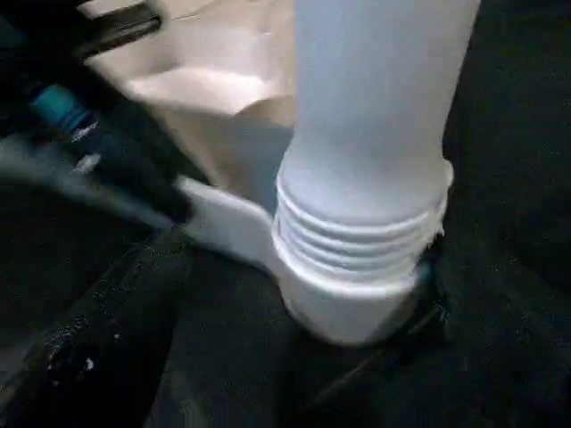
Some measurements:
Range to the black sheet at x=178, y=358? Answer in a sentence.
From where the picture was taken, the black sheet at x=178, y=358 is about 14.3 centimeters away.
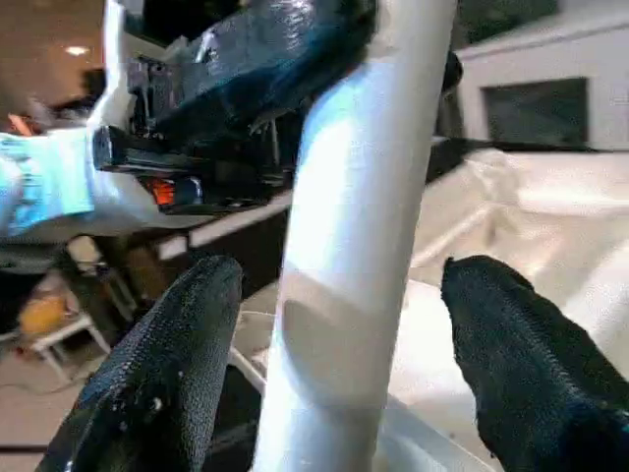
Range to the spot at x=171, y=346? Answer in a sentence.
From where the picture was taken, the spot at x=171, y=346 is about 6.5 centimeters away.
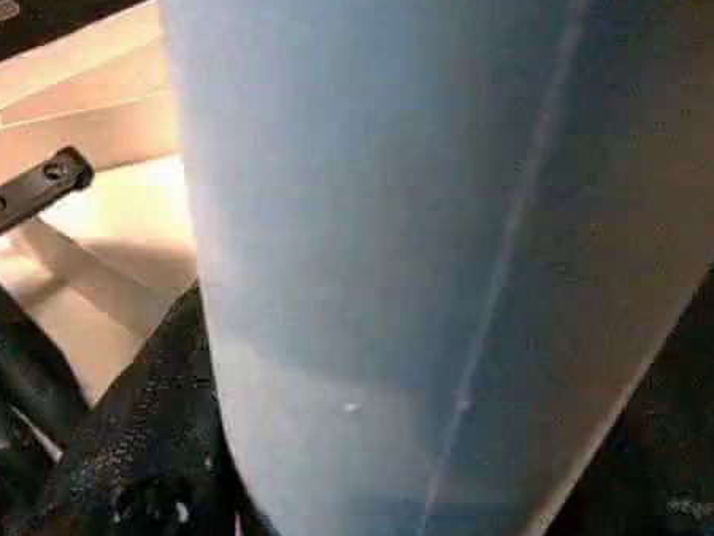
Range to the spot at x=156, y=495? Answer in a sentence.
From where the picture was taken, the spot at x=156, y=495 is about 6.7 centimeters away.
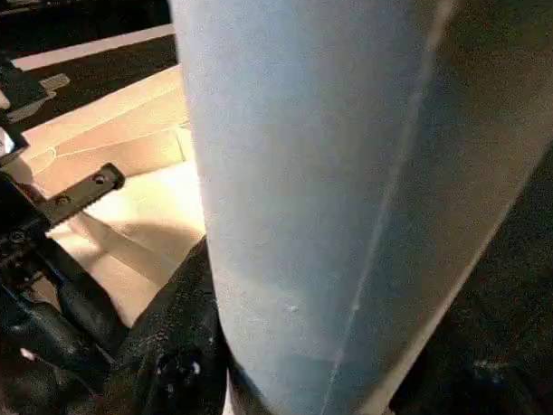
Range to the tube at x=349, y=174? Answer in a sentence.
From where the picture was taken, the tube at x=349, y=174 is about 4.4 centimeters away.
